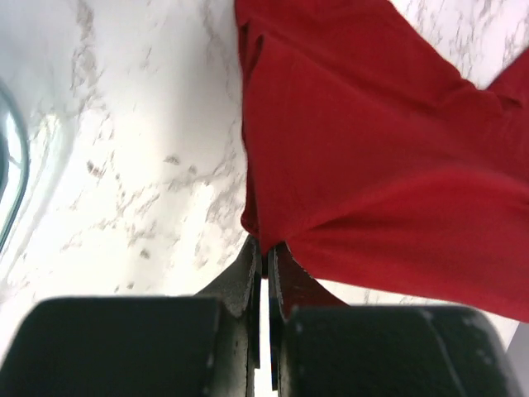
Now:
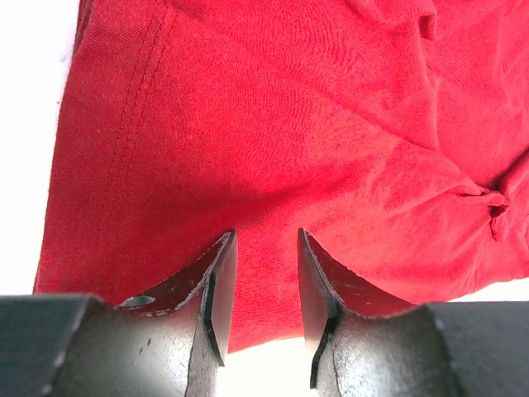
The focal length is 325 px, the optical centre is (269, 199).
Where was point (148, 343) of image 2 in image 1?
on the gripper
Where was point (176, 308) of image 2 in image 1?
on the gripper
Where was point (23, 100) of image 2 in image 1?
[92, 278]
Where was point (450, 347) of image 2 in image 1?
on the gripper
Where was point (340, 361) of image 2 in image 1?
on the gripper
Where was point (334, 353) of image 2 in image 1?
on the gripper
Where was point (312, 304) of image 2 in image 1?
on the gripper
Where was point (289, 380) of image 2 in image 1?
out of view
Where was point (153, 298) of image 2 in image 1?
on the gripper
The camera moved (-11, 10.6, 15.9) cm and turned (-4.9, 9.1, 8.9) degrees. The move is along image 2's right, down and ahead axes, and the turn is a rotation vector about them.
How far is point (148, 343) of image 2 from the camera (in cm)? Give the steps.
Match in image 1: it moves with the camera, so can't triangulate
Depth by eye ~ 4.9 cm
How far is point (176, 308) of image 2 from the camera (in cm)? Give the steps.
Match in image 1: it moves with the camera, so can't triangulate
Depth by eye ~ 6.8 cm
